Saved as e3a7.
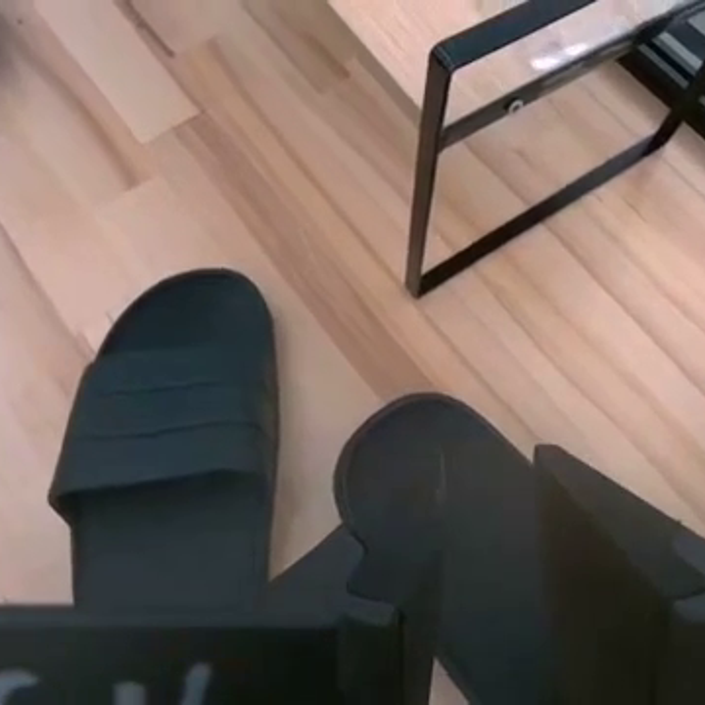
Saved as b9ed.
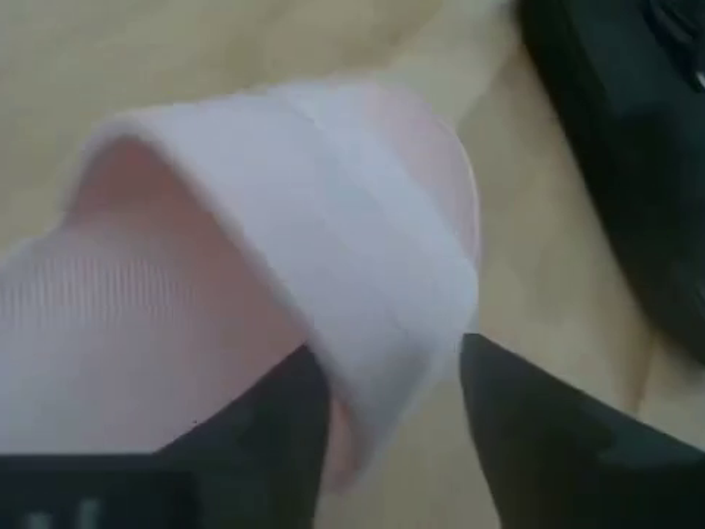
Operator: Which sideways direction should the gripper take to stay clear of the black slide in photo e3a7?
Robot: right
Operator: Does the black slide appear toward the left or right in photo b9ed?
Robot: right
